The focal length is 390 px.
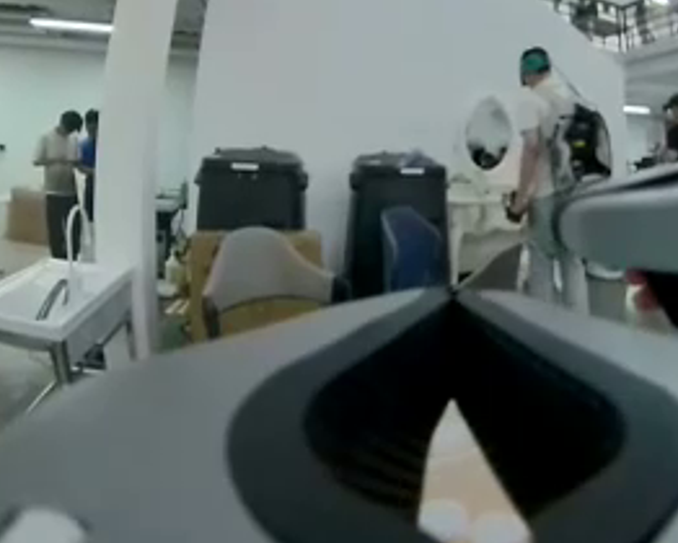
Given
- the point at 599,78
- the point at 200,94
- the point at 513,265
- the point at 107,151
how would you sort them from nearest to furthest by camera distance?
the point at 513,265
the point at 107,151
the point at 200,94
the point at 599,78

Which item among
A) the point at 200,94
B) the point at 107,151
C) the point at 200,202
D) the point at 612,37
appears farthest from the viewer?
the point at 612,37

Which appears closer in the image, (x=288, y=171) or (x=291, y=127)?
(x=288, y=171)

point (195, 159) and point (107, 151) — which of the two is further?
point (195, 159)

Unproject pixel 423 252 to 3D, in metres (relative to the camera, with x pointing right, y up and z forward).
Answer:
(0.402, 0.083, 1.922)

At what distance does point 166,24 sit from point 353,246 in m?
1.538

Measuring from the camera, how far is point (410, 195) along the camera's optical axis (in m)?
2.142

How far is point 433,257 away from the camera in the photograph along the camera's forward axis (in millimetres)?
2004

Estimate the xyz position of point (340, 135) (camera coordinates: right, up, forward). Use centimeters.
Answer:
(-1.6, 94.1, 268.8)

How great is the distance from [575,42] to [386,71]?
206.8cm

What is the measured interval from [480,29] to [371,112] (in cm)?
124.0

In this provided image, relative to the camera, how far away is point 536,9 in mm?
2658

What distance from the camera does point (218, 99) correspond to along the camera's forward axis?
2.504 m

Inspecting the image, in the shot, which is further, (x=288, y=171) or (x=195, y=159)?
(x=195, y=159)

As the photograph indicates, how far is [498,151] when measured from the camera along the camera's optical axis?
2.936 meters

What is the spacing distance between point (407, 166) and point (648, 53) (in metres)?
4.906

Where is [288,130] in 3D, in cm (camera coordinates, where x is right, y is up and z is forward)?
(-37.8, 93.9, 262.1)

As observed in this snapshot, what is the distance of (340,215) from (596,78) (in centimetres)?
287.0

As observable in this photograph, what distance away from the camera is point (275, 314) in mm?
1913

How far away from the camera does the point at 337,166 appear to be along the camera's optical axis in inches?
107.95

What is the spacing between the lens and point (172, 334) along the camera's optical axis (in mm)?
2358

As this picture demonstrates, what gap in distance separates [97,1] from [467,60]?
3840 mm

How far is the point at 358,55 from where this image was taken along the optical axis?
2546 mm
